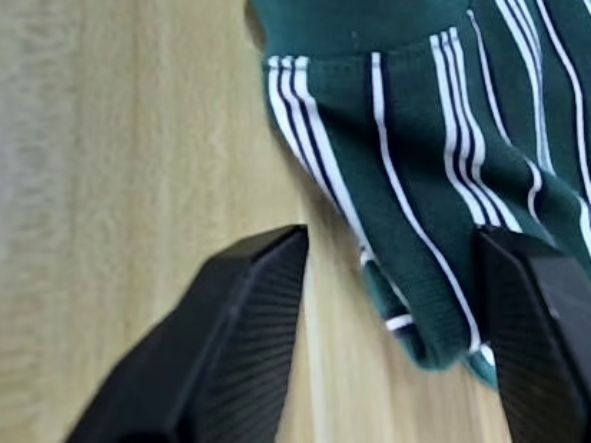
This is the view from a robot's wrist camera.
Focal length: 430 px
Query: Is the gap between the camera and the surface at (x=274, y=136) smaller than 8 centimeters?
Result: no
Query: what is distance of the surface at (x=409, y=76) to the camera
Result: 10.7 centimeters
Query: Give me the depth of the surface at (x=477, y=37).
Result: 12.2 centimeters
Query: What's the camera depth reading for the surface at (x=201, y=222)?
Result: 10.5 centimeters
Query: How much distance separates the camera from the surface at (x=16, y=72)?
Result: 9.4 centimeters
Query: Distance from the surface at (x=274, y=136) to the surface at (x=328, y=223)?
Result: 2.7 centimeters
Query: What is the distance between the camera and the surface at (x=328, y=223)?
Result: 10.7 centimeters
